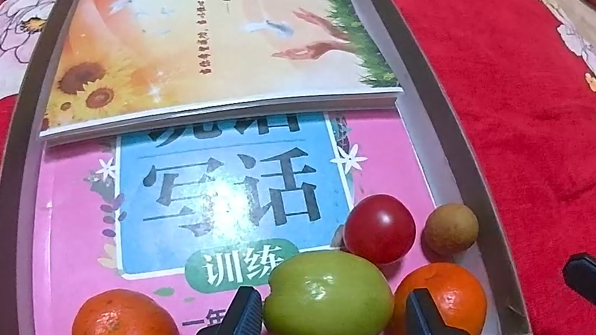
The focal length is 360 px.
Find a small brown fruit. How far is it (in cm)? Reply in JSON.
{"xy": [451, 229], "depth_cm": 16.3}
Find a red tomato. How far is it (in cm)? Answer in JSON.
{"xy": [380, 227], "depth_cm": 14.9}
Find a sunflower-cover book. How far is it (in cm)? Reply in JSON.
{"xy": [205, 38], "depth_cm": 18.7}
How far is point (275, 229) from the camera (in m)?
0.162
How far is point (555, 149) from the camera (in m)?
0.238
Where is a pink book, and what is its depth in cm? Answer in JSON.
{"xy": [228, 201], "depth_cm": 16.1}
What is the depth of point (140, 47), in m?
0.173
